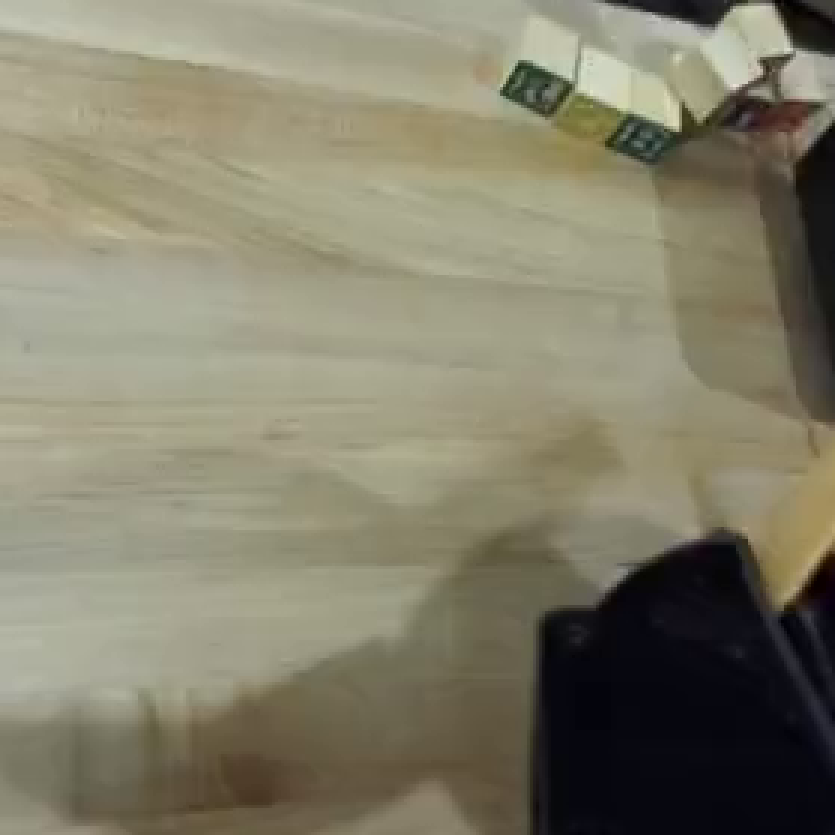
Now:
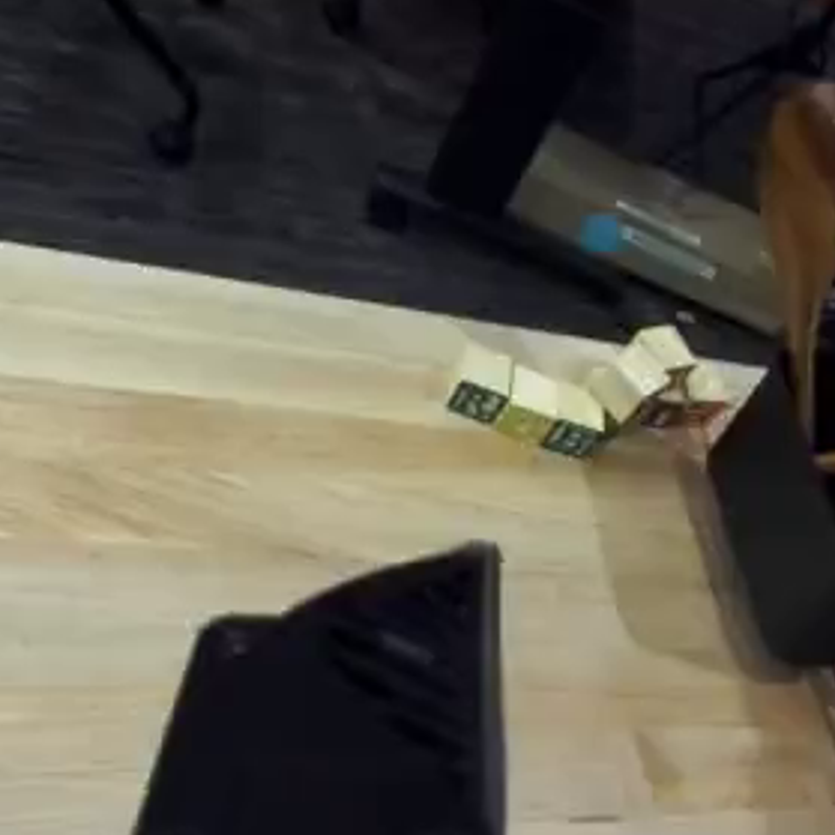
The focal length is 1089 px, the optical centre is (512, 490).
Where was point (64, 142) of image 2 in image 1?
out of view
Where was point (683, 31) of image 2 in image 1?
out of view
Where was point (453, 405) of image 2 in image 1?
[508, 91]
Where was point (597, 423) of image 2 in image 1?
[673, 121]
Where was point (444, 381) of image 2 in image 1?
[499, 60]
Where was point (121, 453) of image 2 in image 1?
[123, 130]
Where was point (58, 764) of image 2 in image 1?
[68, 484]
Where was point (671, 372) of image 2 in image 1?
[765, 62]
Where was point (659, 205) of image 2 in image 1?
out of view
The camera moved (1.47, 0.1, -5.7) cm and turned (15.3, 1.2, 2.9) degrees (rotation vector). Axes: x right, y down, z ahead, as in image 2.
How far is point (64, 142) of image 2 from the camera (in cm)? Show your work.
In image 1: out of view, so can't triangulate
Estimated depth ≈ 183.4 cm
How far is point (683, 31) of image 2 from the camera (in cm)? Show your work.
In image 1: out of view, so can't triangulate
Estimated depth ≈ 290.0 cm
